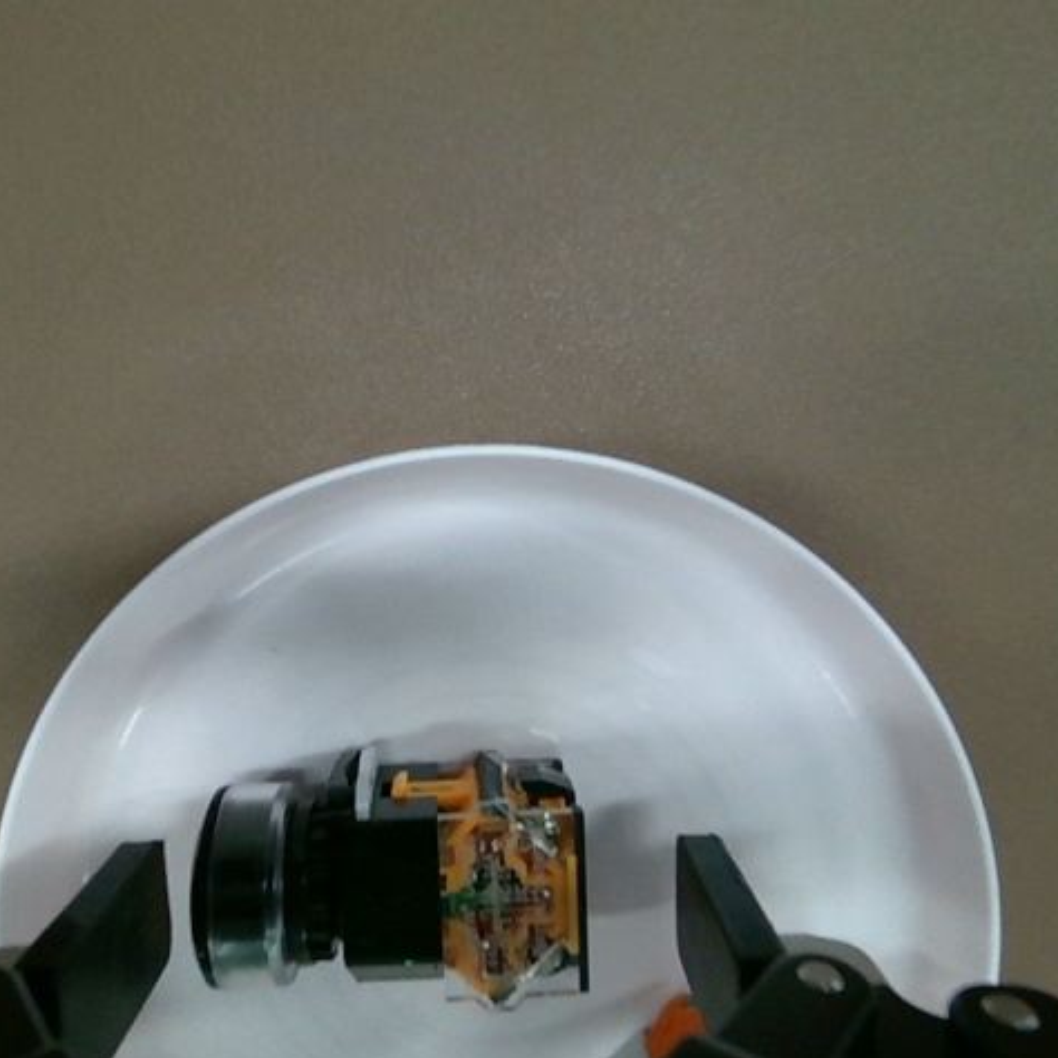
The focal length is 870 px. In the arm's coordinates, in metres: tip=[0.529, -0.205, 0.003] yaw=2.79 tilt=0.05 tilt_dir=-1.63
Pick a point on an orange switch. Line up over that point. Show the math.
Orange switch: pixel (396, 891)
Where the gripper would land: (421, 853)
Error right in the image: about -0.003 m
Error up in the image: about 0.002 m
Image right, in the arm's axes = (cos(yaw), sin(yaw)) = (cos(2.79), sin(2.79)) = (-0.939, 0.344)
Image up, in the arm's axes = (-sin(yaw), cos(yaw)) = (-0.344, -0.939)
Move = error right * image right + error up * image up = -0.003 * (-0.939, 0.344) + 0.002 * (-0.344, -0.939) = (0.002, -0.003) m
New position = tip + move = (0.529, -0.205) + (0.002, -0.003) = (0.531, -0.208) m
Distance to move = sqrt(0.002^2 + (-0.003)^2) = 0.004 m
Lined up before the move (within 0.02 m)? 0.004 < 0.02, so yes
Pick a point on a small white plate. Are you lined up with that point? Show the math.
Small white plate: pixel (496, 590)
Where the gripper would land: (421, 853)
Error right in the image: about 0.015 m
Error up in the image: about 0.050 m
Image right, in the arm's axes = (cos(yaw), sin(yaw)) = (cos(2.79), sin(2.79)) = (-0.939, 0.344)
Image up, in the arm's axes = (-sin(yaw), cos(yaw)) = (-0.344, -0.939)
Move = error right * image right + error up * image up = 0.015 * (-0.939, 0.344) + 0.050 * (-0.344, -0.939) = (-0.031, -0.042) m
New position = tip + move = (0.529, -0.205) + (-0.031, -0.042) = (0.498, -0.247) m
Distance to move = sqrt((-0.031)^2 + (-0.042)^2) = 0.052 m
Lined up (within 0.02 m)? 0.052 >= 0.02, so no
